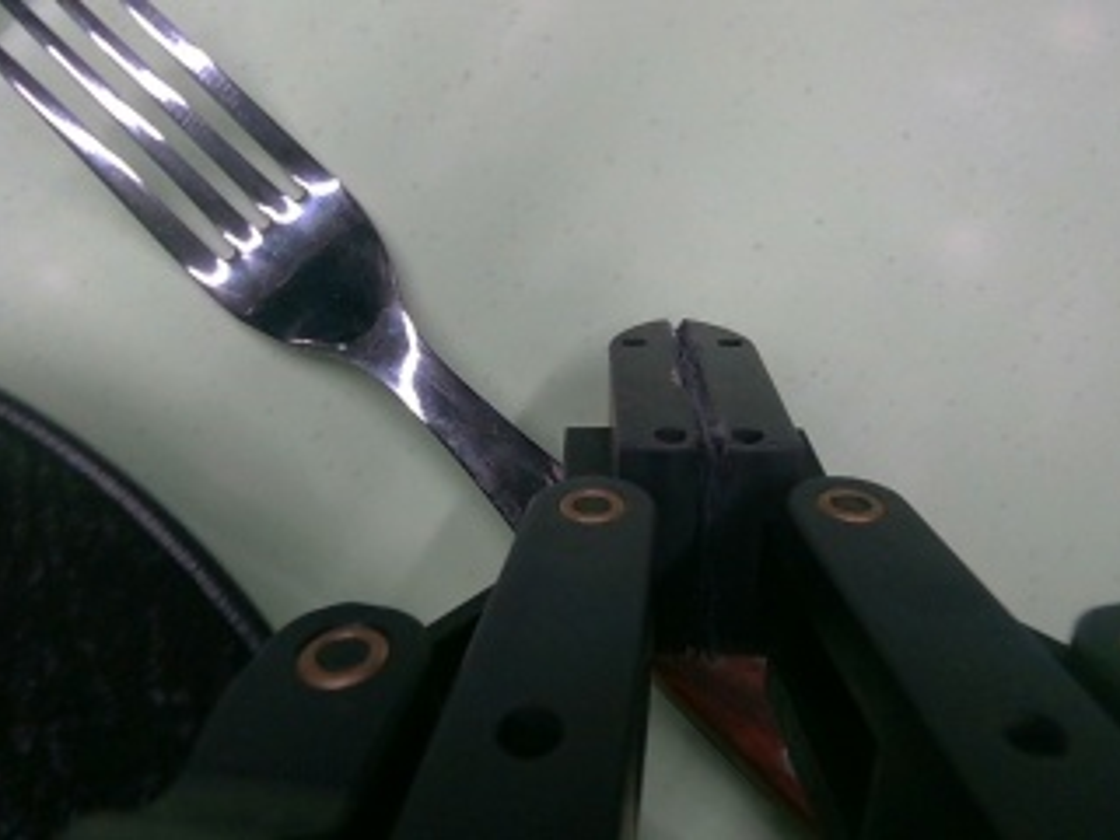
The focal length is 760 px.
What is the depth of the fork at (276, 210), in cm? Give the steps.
Physical size ≈ 2.4 cm
Edge pixels: (202, 286), (320, 167)
Size in pixels = √((320 - 202)² + (286 - 167)²) = 168 px
Depth = focal length · physical size / size in pixels = 760 · 2.4 / 168 = 10.9 cm
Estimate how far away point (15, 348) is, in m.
0.103
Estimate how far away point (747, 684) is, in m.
0.093
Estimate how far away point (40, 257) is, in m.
0.105
